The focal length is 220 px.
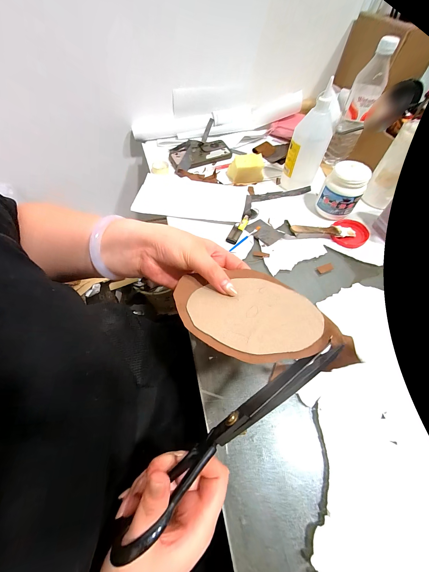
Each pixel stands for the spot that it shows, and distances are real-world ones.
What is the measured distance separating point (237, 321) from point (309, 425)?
0.637 ft

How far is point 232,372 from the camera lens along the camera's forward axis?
1.033ft

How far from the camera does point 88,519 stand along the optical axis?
0.672 feet

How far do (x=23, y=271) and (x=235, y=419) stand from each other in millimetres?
241

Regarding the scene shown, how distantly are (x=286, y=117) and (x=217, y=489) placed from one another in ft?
2.747

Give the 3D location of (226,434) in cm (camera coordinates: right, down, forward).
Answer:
(1.0, 13.0, 19.2)

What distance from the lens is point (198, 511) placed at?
0.603ft

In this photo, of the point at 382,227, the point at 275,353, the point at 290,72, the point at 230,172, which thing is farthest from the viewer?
the point at 290,72

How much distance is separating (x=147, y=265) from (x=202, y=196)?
36.5 centimetres

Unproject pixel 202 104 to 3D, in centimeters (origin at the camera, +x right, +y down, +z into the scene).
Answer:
(-3.7, -56.6, 68.2)

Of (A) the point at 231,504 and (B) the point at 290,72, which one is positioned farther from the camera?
(B) the point at 290,72

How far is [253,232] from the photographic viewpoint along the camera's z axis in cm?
45.2

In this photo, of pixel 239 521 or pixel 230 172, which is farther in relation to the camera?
pixel 230 172

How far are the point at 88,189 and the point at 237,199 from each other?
658 millimetres

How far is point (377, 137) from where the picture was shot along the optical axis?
1.862ft

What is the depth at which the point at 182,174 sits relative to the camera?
1.838ft

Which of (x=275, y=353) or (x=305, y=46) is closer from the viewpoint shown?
(x=275, y=353)

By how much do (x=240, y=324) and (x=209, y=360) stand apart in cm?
14.3

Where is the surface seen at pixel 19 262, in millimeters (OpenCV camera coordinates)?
(-185, -22, 208)

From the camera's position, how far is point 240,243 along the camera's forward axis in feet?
1.439

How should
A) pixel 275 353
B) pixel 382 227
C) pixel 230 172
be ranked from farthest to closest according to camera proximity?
pixel 230 172 > pixel 382 227 > pixel 275 353

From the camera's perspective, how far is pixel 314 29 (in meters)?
0.508

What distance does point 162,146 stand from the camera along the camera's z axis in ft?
2.061
